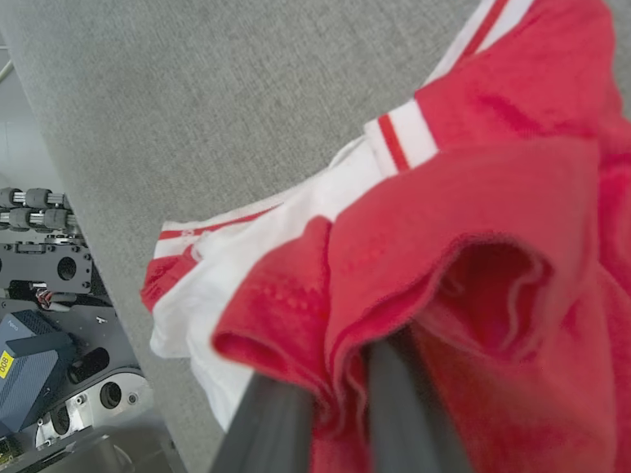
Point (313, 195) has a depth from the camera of 14.3 cm.
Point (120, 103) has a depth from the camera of 17.8 cm.
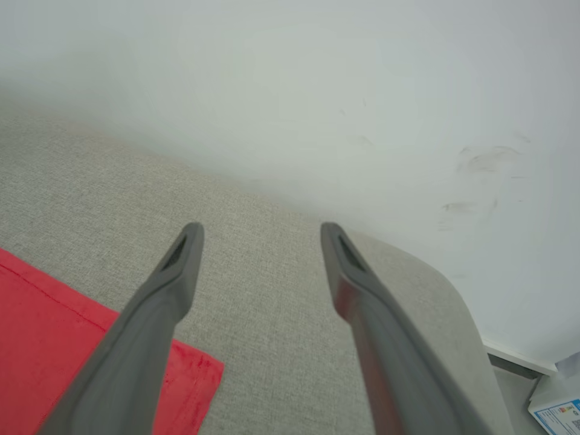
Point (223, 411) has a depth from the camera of 19.8 cm.
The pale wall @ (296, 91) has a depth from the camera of 47.0 cm.
